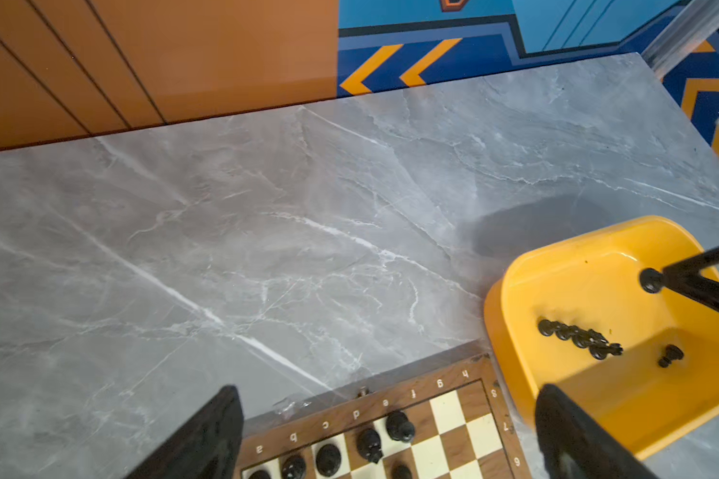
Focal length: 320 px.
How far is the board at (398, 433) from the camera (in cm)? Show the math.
Real size ≈ 21.4 cm
Edges: (259, 433), (515, 433)
Size in the image = 515 - 259 = 256 px
Distance from the camera = focal length × real size / size in the image = 320 × 21.4 / 256 = 26.8 cm
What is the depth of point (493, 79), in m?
0.473
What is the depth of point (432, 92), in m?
0.441
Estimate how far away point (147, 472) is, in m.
0.063
